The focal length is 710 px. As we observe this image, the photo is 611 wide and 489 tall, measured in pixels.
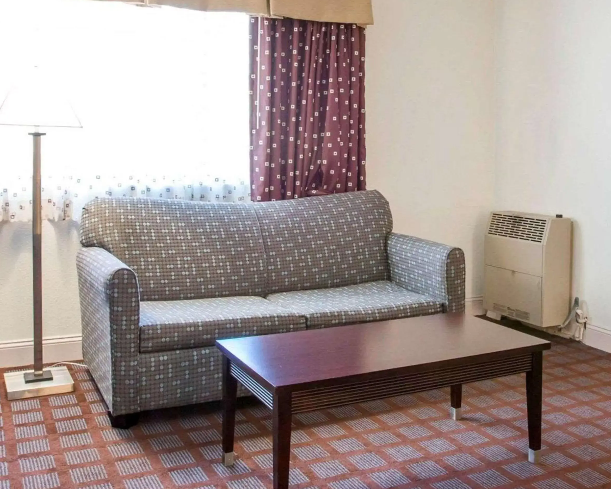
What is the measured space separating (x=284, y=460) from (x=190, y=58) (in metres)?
2.27

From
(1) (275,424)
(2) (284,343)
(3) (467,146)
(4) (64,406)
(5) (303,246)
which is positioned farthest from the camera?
(3) (467,146)

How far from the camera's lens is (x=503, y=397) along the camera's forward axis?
9.80 ft

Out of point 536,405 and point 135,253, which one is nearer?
point 536,405

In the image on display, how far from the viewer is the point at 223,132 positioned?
364 cm

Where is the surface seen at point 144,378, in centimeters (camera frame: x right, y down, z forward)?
(-58, 49, 257)

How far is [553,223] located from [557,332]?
624 millimetres

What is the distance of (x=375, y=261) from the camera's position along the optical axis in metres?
3.54

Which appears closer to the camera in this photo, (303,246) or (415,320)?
(415,320)

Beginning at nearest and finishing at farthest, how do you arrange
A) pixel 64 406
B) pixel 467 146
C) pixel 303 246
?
pixel 64 406
pixel 303 246
pixel 467 146

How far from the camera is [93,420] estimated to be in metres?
2.69

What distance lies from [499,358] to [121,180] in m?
2.04

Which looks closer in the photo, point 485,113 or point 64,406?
point 64,406

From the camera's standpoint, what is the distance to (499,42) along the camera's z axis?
4305 mm

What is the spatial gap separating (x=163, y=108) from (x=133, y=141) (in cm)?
22

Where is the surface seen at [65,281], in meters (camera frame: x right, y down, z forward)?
(-1.17, 0.18, 3.42)

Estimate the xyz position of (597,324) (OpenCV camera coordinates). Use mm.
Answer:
(1525, 421, 3739)

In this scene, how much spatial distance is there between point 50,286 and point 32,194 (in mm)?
540

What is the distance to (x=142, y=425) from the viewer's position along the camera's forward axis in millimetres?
2651

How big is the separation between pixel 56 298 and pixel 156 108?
104 centimetres

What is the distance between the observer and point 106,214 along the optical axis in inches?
122

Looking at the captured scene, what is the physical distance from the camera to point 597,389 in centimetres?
310

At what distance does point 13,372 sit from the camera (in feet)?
10.6
